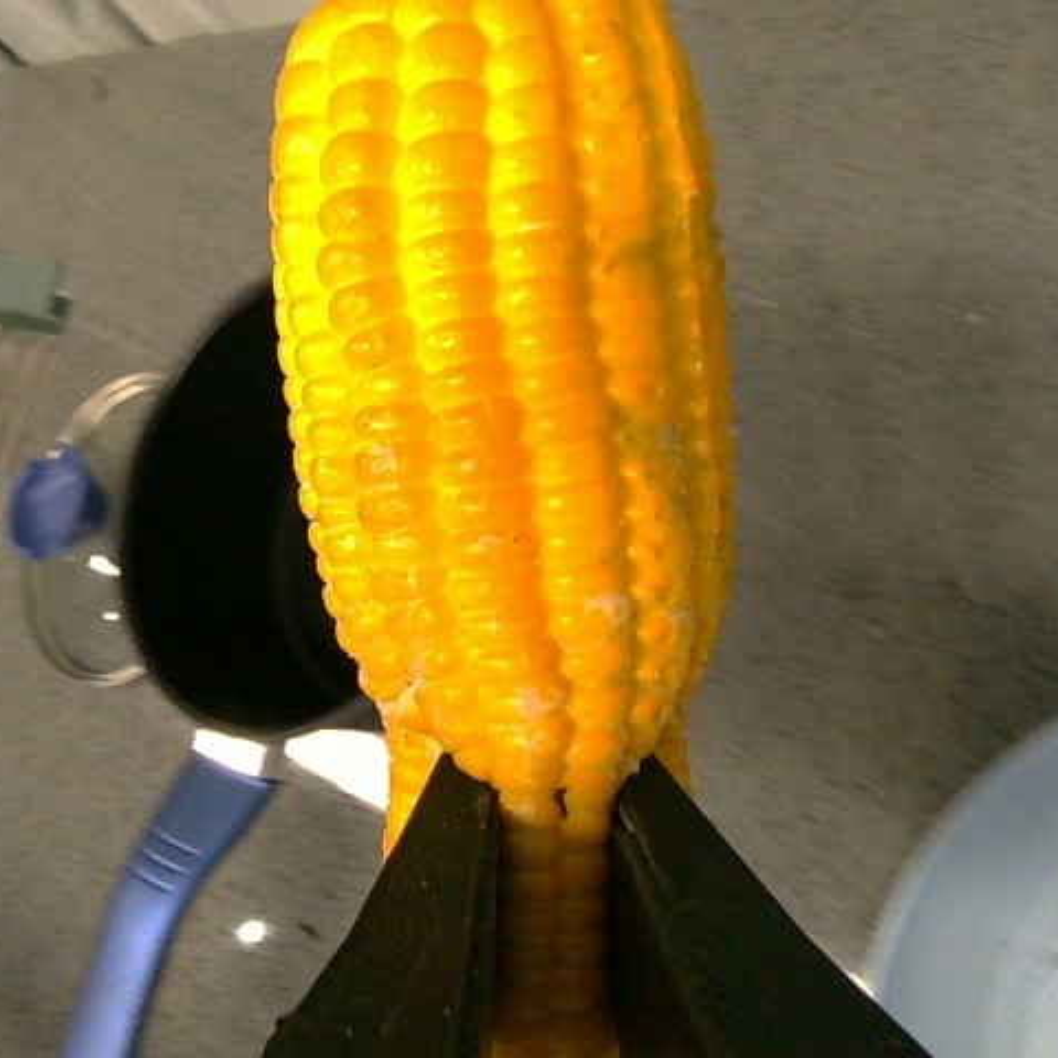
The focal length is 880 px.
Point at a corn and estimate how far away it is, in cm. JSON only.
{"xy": [499, 274], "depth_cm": 8.0}
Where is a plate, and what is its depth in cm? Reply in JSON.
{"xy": [1008, 953], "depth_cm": 23.0}
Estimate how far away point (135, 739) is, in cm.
46.2
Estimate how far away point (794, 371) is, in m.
0.30
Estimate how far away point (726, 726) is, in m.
0.29
